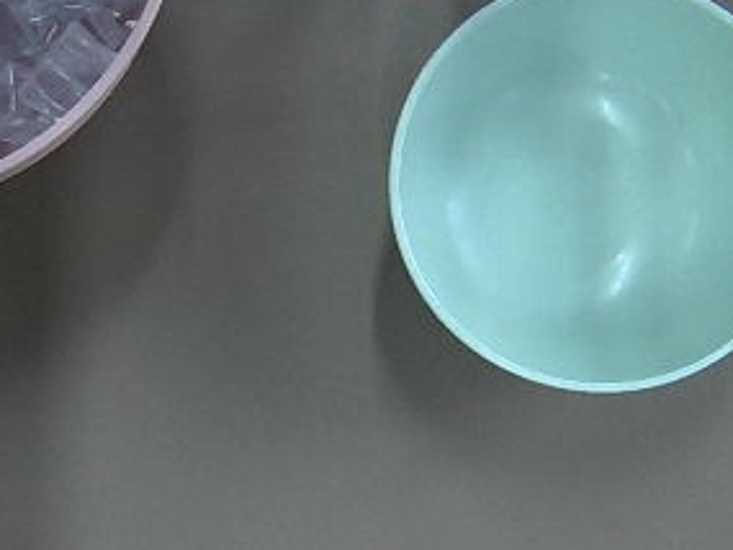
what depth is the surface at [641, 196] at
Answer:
45.0 cm
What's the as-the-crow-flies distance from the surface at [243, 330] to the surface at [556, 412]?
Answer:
11.9 cm
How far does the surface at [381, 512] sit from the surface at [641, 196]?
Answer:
14.7 cm
